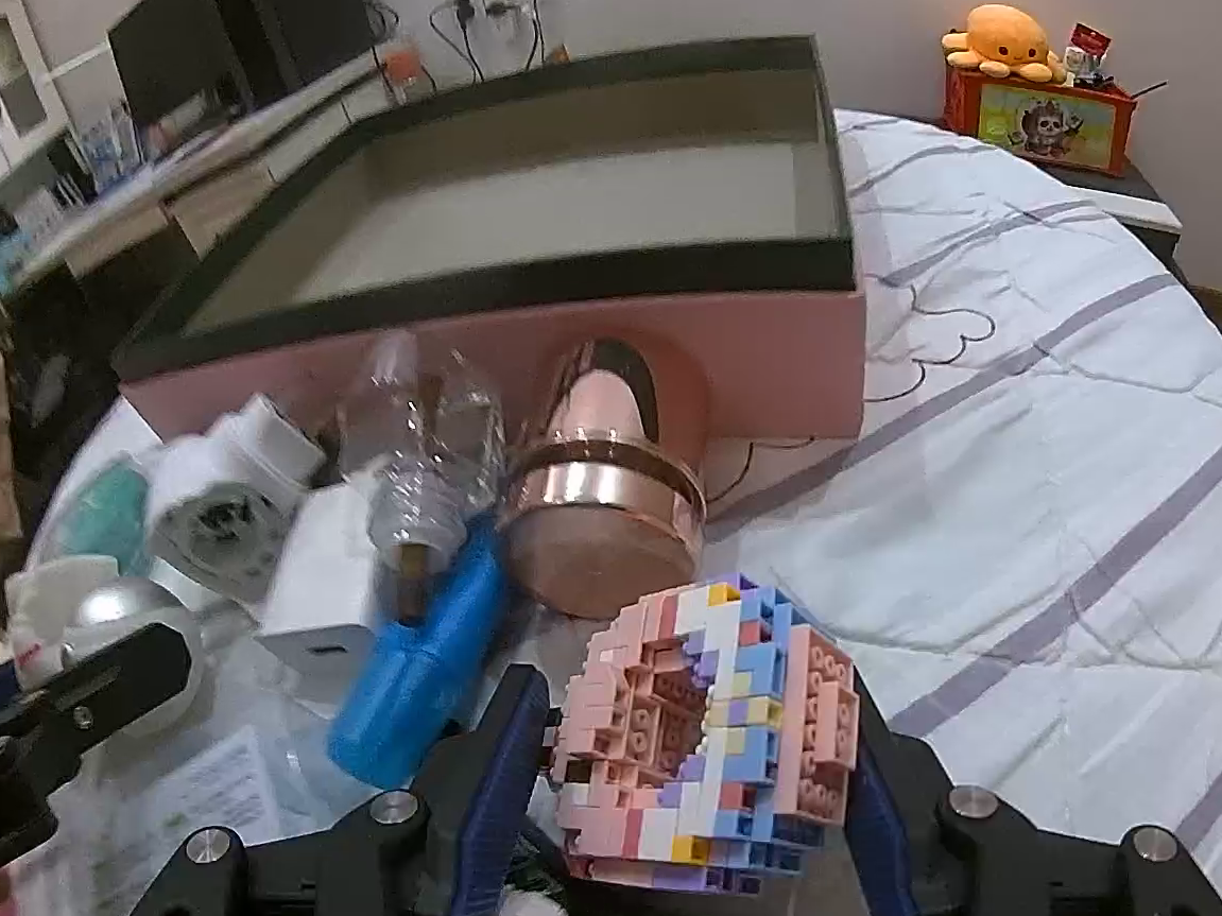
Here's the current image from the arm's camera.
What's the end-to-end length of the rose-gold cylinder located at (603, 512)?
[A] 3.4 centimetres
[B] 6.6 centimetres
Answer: [B] 6.6 centimetres
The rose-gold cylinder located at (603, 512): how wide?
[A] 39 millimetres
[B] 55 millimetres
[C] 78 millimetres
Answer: [A] 39 millimetres
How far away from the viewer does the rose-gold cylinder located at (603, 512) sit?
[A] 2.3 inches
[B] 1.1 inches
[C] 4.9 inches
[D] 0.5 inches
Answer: [C] 4.9 inches
